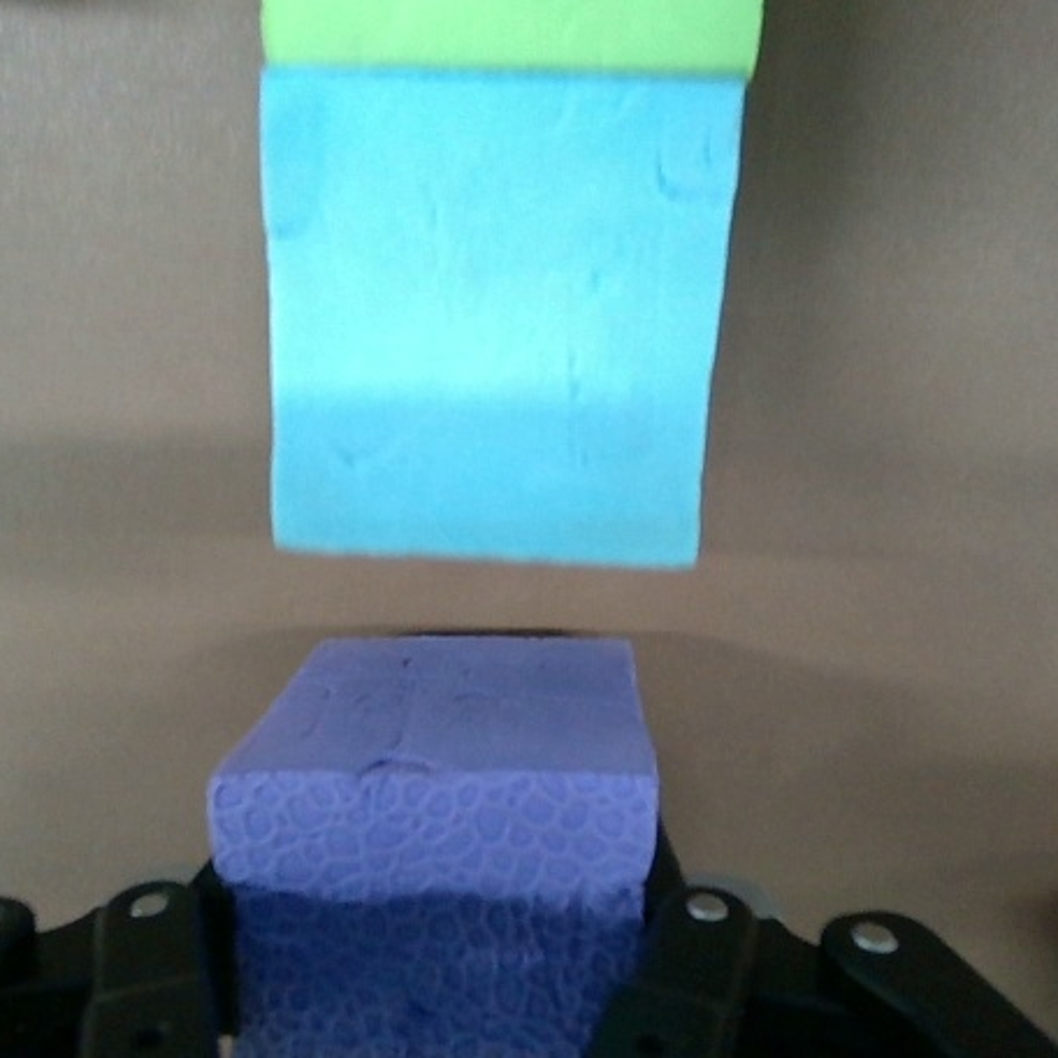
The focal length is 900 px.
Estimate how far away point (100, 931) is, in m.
0.109
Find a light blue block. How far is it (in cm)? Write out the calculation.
Location: (497, 247)
Opposite edges: (489, 559), (502, 74)
Apparent size = √((502 − 489)² + (559 − 74)²) = 485 px
True size ≈ 6.5 cm
Depth = focal length × true size / apparent size = 900 × 6.5 / 485 = 12.1 cm
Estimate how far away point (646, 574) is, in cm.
18.1
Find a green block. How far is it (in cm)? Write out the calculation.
Location: (585, 8)
Opposite edges: (263, 10), (759, 10)
Apparent size = 759 − 263 = 496 px
True size ≈ 6.1 cm
Depth = focal length × true size / apparent size = 900 × 6.1 / 496 = 11.1 cm
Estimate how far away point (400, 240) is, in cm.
12.0
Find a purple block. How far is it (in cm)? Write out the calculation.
Location: (435, 808)
Opposite edges: (214, 843), (652, 848)
Apparent size = √((652 − 214)² + (848 − 843)²) = 438 px
True size ≈ 5.7 cm
Depth = focal length × true size / apparent size = 900 × 5.7 / 438 = 11.7 cm
